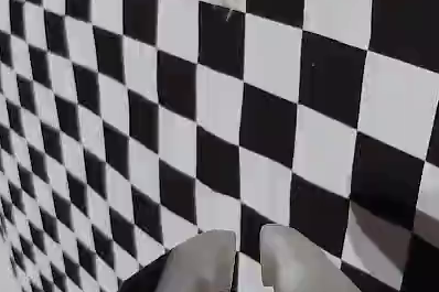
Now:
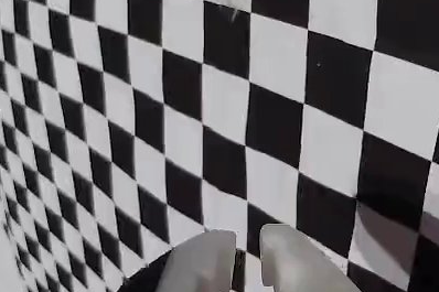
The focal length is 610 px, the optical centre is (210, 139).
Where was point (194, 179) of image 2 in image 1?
[188, 179]
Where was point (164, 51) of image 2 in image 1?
[159, 51]
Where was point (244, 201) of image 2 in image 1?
[237, 201]
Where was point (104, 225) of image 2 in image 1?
[98, 226]
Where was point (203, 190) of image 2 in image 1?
[196, 190]
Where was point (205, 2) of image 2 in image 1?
[200, 2]
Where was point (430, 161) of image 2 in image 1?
[424, 161]
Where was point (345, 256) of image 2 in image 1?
[338, 256]
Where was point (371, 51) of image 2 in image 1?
[365, 50]
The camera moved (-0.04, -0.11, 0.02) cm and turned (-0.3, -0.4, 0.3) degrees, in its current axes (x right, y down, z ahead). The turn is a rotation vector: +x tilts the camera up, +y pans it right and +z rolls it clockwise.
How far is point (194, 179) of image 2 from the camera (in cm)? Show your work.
Match in image 1: (188, 179)
Lens distortion: small
With the camera's turn undone = (188, 179) rotated by (0.3, 0.4, -0.3) degrees = (192, 176)
Shift in y = 176 − 179 = -3 px, too small to triangulate
Estimated depth ≈ 20.5 cm
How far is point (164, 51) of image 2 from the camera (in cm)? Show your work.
Match in image 1: (159, 51)
Lens distortion: small
With the camera's turn undone = (159, 51) rotated by (0.3, 0.4, -0.3) degrees = (163, 48)
Shift in y = 48 − 51 = -3 px, too small to triangulate
Estimated depth ≈ 19.7 cm
